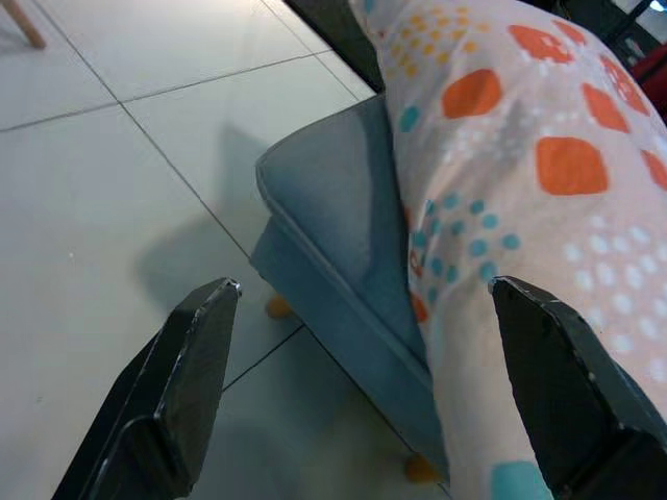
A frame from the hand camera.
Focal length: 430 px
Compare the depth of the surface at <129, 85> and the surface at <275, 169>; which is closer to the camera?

the surface at <275, 169>

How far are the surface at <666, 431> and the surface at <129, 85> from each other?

1.042 m

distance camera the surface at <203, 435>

0.085 m

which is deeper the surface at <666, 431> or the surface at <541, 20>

the surface at <541, 20>

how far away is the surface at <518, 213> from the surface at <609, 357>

0.223 m

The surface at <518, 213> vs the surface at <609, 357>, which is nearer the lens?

the surface at <609, 357>

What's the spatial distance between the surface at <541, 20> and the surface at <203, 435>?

0.432 m

